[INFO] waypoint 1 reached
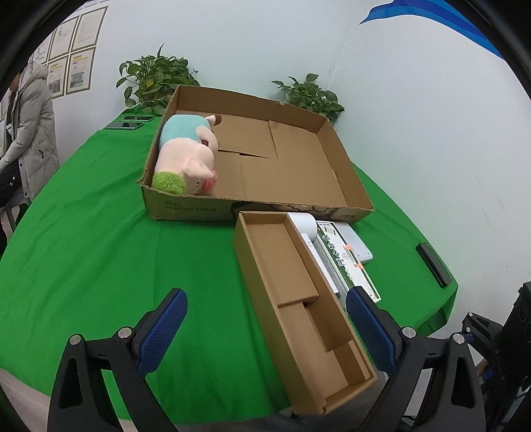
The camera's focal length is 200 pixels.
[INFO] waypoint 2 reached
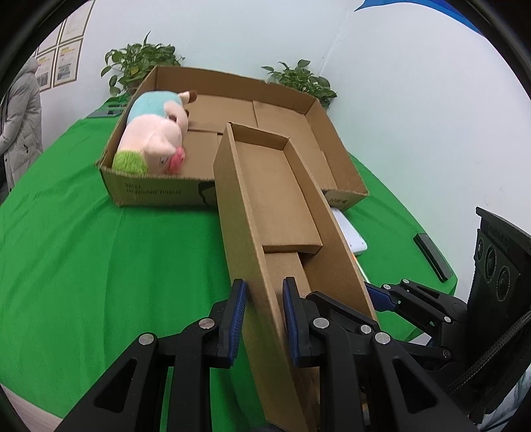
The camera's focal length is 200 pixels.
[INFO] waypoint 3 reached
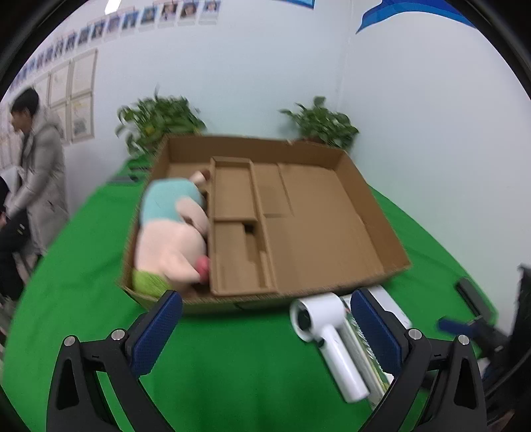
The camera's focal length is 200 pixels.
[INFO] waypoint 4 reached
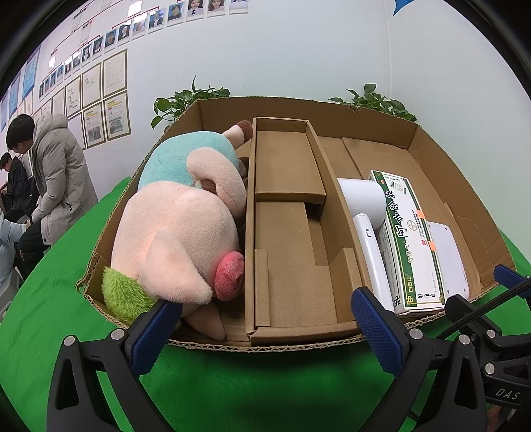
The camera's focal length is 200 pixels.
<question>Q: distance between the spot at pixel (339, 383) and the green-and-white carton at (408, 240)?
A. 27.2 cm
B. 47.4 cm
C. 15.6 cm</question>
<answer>C</answer>
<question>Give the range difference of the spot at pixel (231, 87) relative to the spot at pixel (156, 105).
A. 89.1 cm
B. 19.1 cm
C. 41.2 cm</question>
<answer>B</answer>
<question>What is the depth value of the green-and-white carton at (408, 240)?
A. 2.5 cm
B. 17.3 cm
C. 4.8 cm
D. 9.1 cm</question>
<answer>B</answer>
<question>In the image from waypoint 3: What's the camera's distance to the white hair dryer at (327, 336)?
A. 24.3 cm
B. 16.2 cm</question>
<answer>A</answer>
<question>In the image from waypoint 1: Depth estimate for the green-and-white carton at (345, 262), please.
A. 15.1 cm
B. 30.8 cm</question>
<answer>B</answer>
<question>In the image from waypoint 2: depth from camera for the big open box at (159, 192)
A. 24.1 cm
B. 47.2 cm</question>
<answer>A</answer>
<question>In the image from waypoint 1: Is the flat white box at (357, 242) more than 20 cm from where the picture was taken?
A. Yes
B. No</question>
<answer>A</answer>
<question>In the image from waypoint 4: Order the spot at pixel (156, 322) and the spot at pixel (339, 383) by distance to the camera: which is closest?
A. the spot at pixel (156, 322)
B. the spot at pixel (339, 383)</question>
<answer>A</answer>
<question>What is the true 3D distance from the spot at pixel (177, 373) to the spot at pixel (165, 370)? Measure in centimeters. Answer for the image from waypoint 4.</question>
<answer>1.4 cm</answer>
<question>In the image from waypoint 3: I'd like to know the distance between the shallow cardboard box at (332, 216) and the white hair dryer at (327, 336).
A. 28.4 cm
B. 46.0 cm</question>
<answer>A</answer>
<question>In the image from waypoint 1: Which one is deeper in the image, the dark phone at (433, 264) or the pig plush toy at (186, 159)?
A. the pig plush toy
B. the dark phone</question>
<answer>B</answer>
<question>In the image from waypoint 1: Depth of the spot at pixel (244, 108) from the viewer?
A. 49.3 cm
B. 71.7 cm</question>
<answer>A</answer>
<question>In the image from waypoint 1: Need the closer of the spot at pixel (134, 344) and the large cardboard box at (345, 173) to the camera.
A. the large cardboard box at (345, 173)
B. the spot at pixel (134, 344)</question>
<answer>B</answer>
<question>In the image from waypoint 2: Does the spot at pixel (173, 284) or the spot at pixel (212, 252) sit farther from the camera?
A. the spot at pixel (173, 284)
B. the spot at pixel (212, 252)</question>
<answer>B</answer>
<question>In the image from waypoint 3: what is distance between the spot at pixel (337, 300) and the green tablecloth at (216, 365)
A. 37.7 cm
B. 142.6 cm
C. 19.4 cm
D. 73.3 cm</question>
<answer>C</answer>
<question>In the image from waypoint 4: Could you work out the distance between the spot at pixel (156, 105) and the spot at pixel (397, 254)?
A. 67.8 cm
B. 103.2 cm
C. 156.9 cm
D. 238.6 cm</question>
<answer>B</answer>
